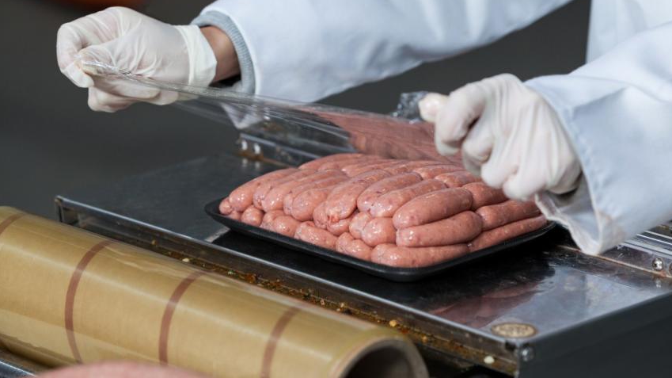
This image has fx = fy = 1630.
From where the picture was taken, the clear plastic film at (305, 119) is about 1.42 m away.
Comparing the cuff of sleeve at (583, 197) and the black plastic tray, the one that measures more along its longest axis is the black plastic tray.
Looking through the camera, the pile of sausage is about 1.38 m away.
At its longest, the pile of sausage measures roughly 0.28 m.
